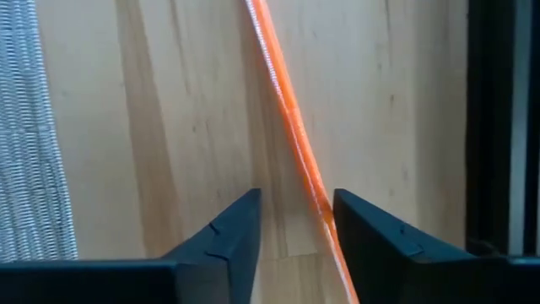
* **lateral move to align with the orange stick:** Left 0.5 cm.
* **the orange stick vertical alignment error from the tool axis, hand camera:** Up 3.9 cm.
